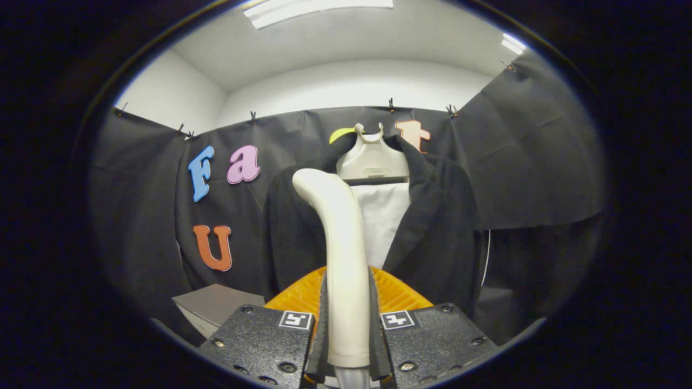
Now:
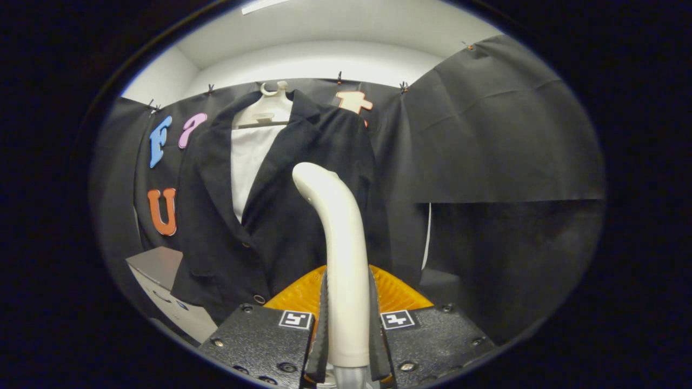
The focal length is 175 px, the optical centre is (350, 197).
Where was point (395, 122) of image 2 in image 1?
[452, 150]
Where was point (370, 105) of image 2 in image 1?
[427, 134]
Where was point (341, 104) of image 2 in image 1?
[402, 135]
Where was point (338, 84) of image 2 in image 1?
[391, 112]
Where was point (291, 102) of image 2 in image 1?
[398, 153]
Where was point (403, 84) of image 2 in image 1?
[450, 108]
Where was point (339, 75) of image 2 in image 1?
[391, 102]
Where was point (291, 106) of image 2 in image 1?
[404, 155]
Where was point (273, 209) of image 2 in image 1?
[416, 272]
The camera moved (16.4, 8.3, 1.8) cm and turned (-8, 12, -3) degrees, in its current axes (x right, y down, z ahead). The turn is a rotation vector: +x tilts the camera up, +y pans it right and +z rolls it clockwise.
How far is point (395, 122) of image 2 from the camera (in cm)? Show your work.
Same point in image 1: (452, 150)
Lens distortion: too large to triangulate
Depth by eye: about 88.0 cm
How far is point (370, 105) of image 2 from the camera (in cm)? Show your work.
Same point in image 1: (427, 134)
Lens distortion: too large to triangulate
Depth by eye: about 83.1 cm
